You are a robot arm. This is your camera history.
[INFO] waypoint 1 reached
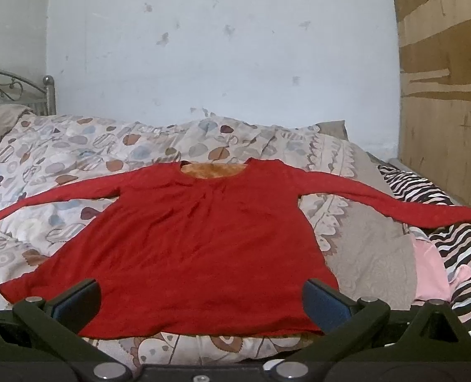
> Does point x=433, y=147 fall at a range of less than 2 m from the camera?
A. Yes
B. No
A
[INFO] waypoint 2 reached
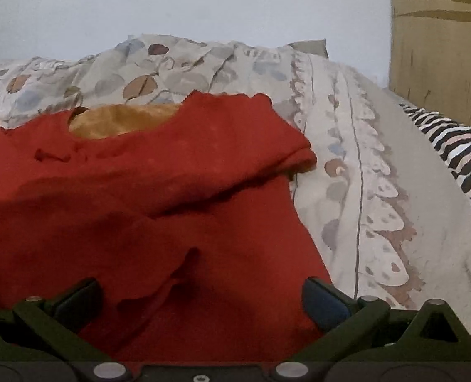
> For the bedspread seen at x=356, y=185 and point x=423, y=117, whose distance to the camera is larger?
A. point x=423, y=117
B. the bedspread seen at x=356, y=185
A
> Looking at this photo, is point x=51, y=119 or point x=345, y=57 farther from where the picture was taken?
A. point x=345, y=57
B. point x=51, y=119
A
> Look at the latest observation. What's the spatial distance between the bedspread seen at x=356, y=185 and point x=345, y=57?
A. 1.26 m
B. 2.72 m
A
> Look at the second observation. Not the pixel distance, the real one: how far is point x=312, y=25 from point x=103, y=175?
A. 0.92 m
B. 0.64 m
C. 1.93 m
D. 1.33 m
D
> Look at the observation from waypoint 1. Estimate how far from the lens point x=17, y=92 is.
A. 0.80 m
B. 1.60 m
B
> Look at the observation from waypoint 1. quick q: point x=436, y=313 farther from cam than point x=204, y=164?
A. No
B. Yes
A
